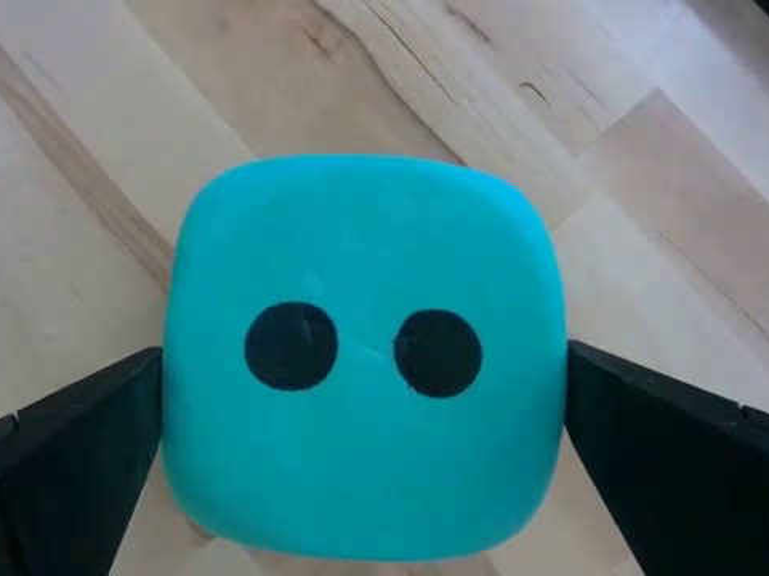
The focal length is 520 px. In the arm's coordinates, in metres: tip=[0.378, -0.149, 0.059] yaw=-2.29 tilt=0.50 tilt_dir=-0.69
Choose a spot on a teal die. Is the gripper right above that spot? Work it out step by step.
Teal die: at (364, 346)
Spot straight below the gripper: (374, 373)
Gap right in the picture ≈ -0.002 m
Gap up in the picture ≈ 0.006 m
Picture right, in the arm's axes = (cos(yaw), sin(yaw)) = (cos(-2.29), sin(-2.29)) = (-0.659, -0.752)
Picture up, in the arm's axes = (-sin(yaw), cos(yaw)) = (0.752, -0.659)
Move = gap right · picture right + gap up · picture up = -0.002 · (-0.659, -0.752) + 0.006 · (0.752, -0.659) = (0.006, -0.002) m
New position = tip + move = (0.378, -0.149) + (0.006, -0.002) = (0.384, -0.151) m
Distance to move = √(0.006² + (-0.002)²) = 0.006 m
Lined up (within 0.02 m)? 0.006 < 0.02, so yes
